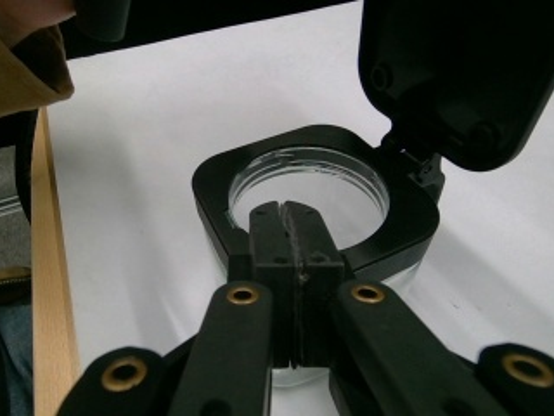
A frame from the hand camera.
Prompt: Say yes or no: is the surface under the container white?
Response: Yes, it is white.

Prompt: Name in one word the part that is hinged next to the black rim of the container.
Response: Lid

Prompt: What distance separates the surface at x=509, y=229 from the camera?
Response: The surface at x=509, y=229 sits about 23.5 centimeters away.

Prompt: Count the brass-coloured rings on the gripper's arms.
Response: There are four brass-coloured rings.

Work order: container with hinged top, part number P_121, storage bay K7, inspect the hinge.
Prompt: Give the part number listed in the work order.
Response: Part number P_121

